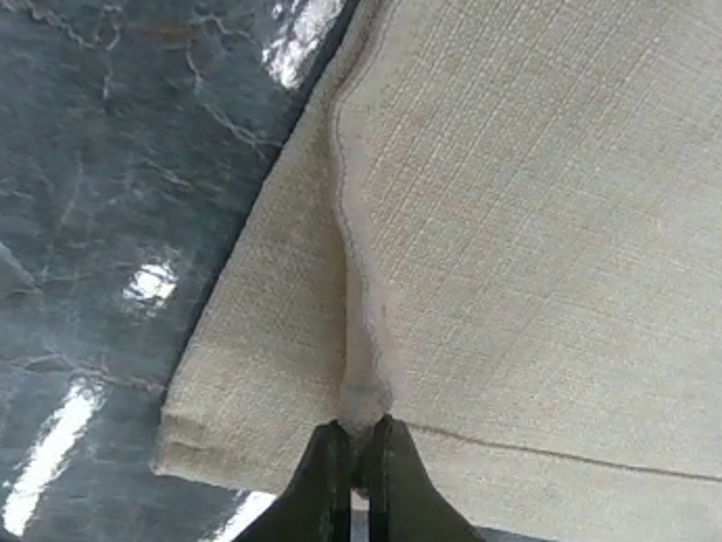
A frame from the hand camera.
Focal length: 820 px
How far back from the lens is point [42, 294]? Answer in millimetres. about 142 millimetres
depth of point [203, 21]
Answer in millimetres. about 122 millimetres
Checking: how far is point [103, 234] from my camera right now? Answer in millimetres. about 138 millimetres
From the camera's point of view, is point [124, 138] or point [501, 449] farther away? point [501, 449]
Give the 3D distance separating point [103, 234] and point [203, 21]. Answer in millimetres. about 39 millimetres
Say which is nearer to the lens: point [693, 376] or point [316, 149]. point [316, 149]
What distance is there between point [501, 449] and point [316, 149]? Answer in millimetres. about 100 millimetres
